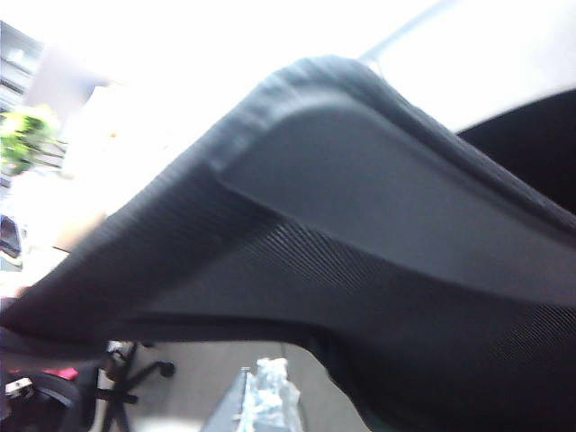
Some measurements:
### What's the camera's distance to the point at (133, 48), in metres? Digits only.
1.710

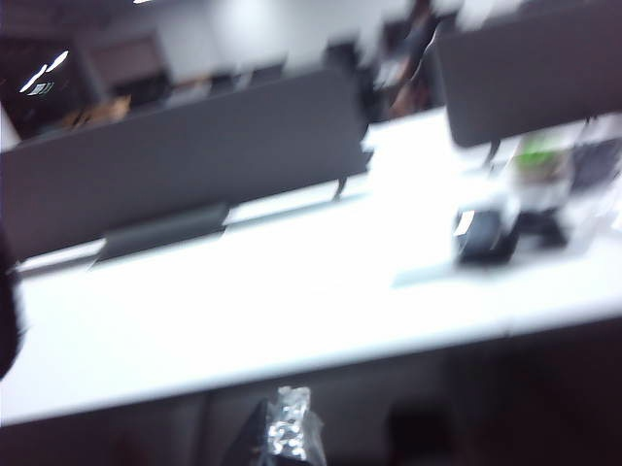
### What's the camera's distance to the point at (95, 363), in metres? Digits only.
0.733

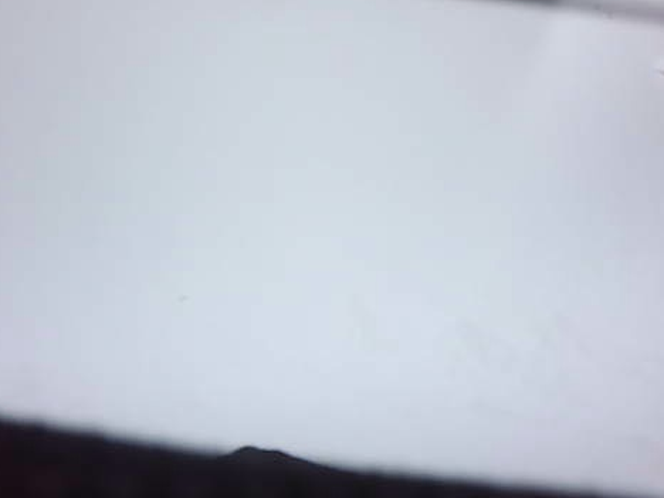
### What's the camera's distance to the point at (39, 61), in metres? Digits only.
0.467

